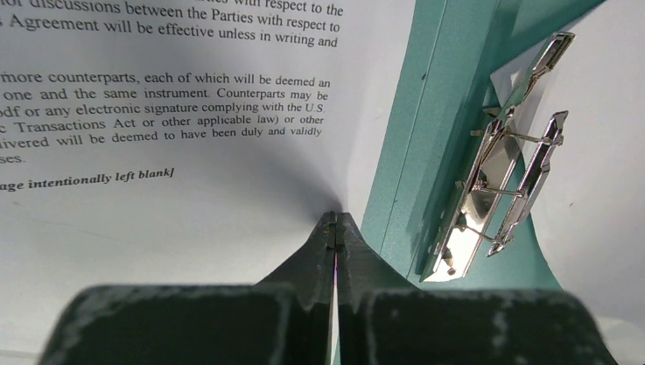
Check whether the distance from the camera to the spot at pixel (x=105, y=21) is below 22 centimetres. Write 1 for yes and 0 for no. 1
Which is the more distant of the clip seen at (x=501, y=163) and the spot at pixel (x=199, y=167)? the clip seen at (x=501, y=163)
What's the range from the camera to the spot at pixel (x=473, y=157) (cm)? No need to be exact. Say it as you would aloud. fifteen centimetres
Need depth of the spot at pixel (x=533, y=19) from the camera. (in cm) No need to be exact. Say it as you would aloud. thirteen centimetres
Next: the spot at pixel (x=487, y=22) or the spot at pixel (x=61, y=142), which is closer to the camera? the spot at pixel (x=61, y=142)
